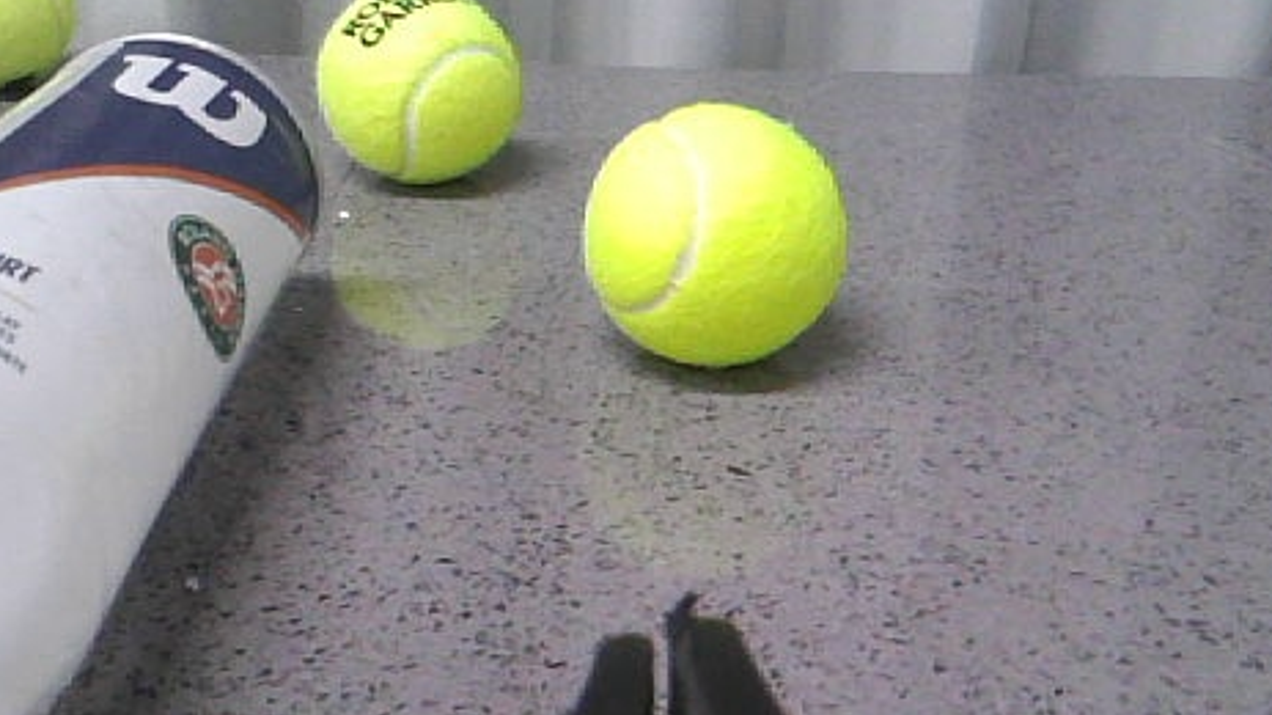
object width the ball: 0.07 meters.
farthest of the ball and the tennis can: The ball.
